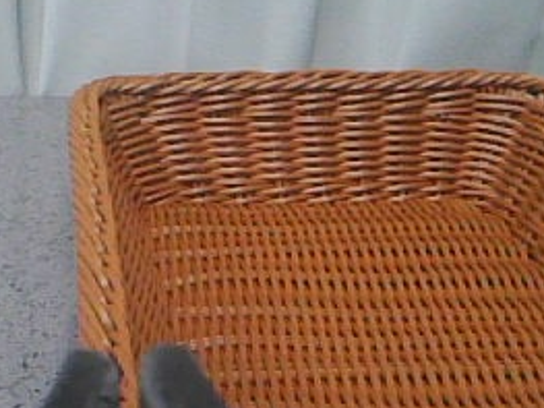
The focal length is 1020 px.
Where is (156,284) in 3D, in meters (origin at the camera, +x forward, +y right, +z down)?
(0.410, -0.046, 0.033)

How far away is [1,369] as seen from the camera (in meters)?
0.376

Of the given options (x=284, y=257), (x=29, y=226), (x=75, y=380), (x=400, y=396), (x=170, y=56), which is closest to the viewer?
(x=75, y=380)

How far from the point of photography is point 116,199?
1.332 ft

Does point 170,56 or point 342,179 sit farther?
point 170,56

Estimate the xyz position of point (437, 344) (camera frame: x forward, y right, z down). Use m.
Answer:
(0.405, 0.062, 0.054)

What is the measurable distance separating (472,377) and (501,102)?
0.172 meters

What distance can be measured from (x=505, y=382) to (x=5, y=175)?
0.271 meters

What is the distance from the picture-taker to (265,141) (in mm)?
493

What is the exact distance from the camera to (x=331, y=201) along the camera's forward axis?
0.500m

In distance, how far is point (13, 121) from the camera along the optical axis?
58.6 centimetres

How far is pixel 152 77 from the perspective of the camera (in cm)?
47.6

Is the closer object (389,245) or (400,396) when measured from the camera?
(400,396)

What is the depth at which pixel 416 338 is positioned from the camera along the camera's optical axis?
40.4 centimetres

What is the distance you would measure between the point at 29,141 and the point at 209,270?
0.594 ft

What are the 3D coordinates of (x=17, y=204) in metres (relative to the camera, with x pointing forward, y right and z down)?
(0.493, -0.125, 0.000)

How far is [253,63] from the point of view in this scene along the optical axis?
63.7 centimetres

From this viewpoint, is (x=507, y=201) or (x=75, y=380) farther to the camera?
(x=507, y=201)

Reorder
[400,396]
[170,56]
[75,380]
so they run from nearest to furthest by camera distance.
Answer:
[75,380] → [400,396] → [170,56]

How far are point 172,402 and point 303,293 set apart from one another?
12.86 inches

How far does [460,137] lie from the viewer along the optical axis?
1.687ft

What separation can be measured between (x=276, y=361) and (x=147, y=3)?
29.6 centimetres

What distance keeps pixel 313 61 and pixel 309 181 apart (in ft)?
0.597
